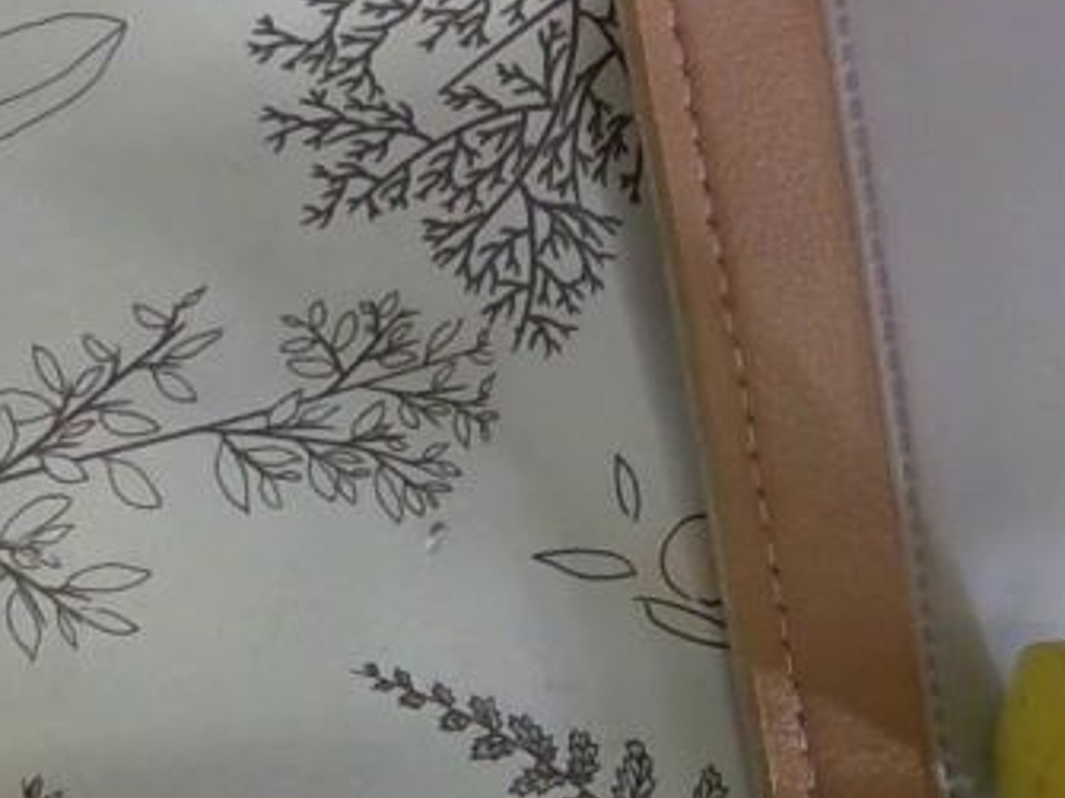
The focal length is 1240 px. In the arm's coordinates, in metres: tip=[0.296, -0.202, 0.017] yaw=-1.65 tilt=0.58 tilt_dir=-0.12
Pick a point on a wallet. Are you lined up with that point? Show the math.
Wallet: at (1003, 122)
Spot straight below the gripper: (383, 710)
Gap right in the image ~ 0.050 m
Gap up in the image ~ 0.045 m
Image right, in the arm's axes = (cos(yaw), sin(yaw)) = (cos(-1.65), sin(-1.65)) = (-0.079, -0.997)
Image up, in the arm's axes = (-sin(yaw), cos(yaw)) = (0.997, -0.079)
Move = gap right * image right + gap up * image up = 0.050 * (-0.079, -0.997) + 0.045 * (0.997, -0.079) = (0.041, -0.053) m
Goal = tip + move = (0.296, -0.202) + (0.041, -0.053) = (0.337, -0.255) m
Distance to move = sqrt(0.041**2 + (-0.053)**2) = 0.067 m
Lined up (within 0.02 m)? 0.067 >= 0.02, so no
